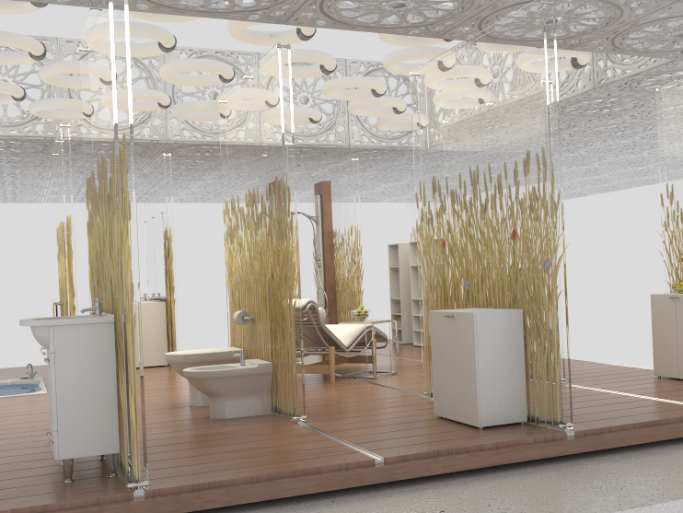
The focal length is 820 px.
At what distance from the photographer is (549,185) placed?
192 inches

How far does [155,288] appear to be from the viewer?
10.9 metres

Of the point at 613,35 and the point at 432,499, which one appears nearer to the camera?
the point at 432,499

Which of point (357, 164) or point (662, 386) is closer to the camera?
point (662, 386)

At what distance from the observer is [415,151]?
6498 mm

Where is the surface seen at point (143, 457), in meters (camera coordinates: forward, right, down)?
(3.90, -0.94, 0.96)

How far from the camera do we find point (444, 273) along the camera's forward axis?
20.0ft

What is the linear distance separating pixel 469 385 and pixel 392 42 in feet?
11.0

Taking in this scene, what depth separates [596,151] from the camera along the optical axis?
41.1ft

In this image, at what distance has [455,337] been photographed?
17.2ft

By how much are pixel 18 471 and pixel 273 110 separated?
2.85 meters

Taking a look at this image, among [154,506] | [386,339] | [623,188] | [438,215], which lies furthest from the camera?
[623,188]

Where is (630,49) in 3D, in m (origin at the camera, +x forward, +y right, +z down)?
(6.80, 2.42, -1.73)

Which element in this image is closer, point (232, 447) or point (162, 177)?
point (232, 447)

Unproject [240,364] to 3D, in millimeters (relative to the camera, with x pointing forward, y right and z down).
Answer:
(6086, -749, 803)

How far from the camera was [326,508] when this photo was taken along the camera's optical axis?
4.01m

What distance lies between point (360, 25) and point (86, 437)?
345cm

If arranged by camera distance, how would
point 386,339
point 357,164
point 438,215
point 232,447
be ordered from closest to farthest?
point 232,447 < point 438,215 < point 386,339 < point 357,164

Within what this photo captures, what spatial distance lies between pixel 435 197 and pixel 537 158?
4.36ft

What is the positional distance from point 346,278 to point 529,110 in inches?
255

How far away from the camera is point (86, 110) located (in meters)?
5.24

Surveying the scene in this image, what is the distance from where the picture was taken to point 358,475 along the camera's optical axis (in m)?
4.23

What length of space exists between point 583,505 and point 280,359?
2.57 meters
